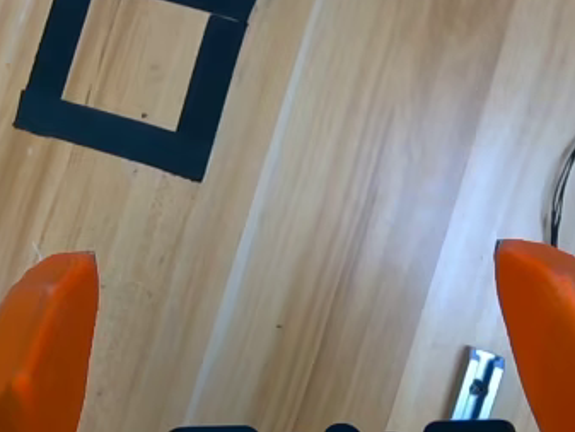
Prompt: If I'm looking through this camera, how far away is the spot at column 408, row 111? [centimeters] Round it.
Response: It's about 32 cm away.

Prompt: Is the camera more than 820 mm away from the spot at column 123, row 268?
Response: No.

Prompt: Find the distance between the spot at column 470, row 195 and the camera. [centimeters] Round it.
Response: Depth: 32 cm.

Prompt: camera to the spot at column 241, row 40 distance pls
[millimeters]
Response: About 332 mm from the camera.

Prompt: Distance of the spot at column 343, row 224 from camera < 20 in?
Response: Yes.

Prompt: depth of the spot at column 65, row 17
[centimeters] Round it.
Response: Estimated at 34 cm.

